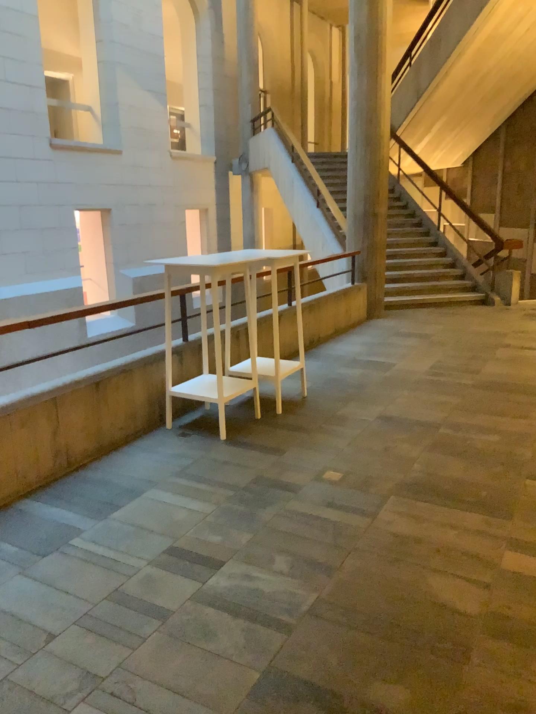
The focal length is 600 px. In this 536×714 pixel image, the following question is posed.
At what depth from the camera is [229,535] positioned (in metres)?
2.83

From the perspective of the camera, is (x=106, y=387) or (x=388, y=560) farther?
(x=106, y=387)

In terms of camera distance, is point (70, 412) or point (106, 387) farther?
point (106, 387)

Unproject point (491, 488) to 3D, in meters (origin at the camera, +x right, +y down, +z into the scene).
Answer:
(1.21, 0.75, 3.21)

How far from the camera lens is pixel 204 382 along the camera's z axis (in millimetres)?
4246

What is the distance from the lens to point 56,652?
2.09 meters

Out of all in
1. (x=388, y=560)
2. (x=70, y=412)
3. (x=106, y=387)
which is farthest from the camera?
(x=106, y=387)

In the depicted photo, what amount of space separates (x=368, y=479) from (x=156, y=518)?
1192 mm

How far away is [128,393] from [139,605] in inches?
74.6

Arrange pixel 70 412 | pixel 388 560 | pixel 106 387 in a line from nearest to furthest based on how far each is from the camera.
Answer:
1. pixel 388 560
2. pixel 70 412
3. pixel 106 387

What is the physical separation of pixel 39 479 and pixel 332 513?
165 cm

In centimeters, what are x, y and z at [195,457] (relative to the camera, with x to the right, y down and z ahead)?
(-44, 67, 370)

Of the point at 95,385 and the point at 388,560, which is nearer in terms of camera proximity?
the point at 388,560

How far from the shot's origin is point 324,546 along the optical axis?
2.72m

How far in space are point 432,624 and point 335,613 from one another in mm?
357

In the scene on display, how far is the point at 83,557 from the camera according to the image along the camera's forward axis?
2650 mm

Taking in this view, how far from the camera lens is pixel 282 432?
13.4 feet

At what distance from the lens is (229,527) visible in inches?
114

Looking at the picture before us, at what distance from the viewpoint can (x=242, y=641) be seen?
2127 millimetres

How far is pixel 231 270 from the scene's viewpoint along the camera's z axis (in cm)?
403

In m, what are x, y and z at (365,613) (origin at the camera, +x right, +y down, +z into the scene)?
(0.37, 1.00, 2.26)

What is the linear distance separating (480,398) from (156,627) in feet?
10.7

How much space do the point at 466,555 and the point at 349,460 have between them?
1.10 m
